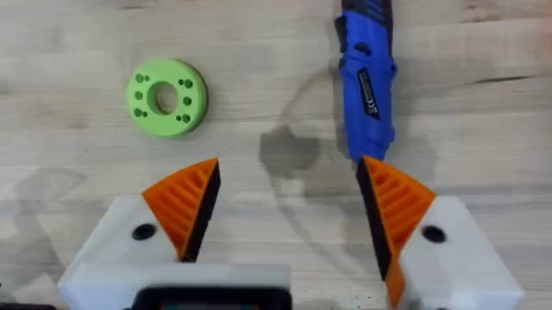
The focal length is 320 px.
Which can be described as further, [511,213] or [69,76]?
[69,76]

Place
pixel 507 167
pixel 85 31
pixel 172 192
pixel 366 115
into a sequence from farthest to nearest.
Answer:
pixel 85 31, pixel 507 167, pixel 366 115, pixel 172 192

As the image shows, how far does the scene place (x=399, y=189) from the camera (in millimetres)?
175

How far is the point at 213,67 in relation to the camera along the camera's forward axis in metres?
0.358

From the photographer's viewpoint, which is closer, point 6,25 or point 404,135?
point 404,135

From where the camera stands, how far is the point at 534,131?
323mm

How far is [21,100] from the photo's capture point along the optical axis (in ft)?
1.300

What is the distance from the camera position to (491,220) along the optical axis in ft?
1.119

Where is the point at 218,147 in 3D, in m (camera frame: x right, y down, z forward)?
(-0.072, -0.003, 0.370)

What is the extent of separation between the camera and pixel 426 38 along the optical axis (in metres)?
0.324

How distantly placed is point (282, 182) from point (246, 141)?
2.51 inches

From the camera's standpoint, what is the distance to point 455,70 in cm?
32.5

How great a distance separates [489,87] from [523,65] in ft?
0.119

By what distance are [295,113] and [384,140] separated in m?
0.102

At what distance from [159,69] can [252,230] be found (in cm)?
21.4

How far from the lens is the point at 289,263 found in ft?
1.246

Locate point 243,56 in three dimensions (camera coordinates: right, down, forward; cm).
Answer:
(-4.1, -10.5, 35.2)

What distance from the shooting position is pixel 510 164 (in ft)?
1.083

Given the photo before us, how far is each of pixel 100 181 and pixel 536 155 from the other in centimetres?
49.9

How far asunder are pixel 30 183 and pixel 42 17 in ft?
0.691

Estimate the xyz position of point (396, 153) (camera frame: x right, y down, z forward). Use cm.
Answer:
(12.7, 0.3, 34.4)

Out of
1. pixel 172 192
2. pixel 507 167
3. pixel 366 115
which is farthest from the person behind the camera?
pixel 507 167

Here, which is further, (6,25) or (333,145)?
(6,25)
